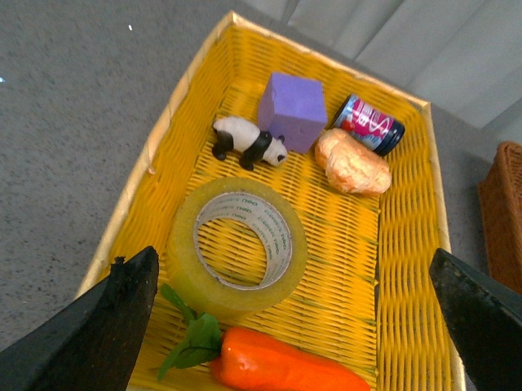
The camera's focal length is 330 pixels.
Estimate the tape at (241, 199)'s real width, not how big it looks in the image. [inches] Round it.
roughly 4 inches
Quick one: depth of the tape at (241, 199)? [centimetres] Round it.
roughly 28 centimetres
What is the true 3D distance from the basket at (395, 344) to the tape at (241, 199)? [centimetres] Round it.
roughly 19 centimetres
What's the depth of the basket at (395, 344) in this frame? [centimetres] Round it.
roughly 29 centimetres
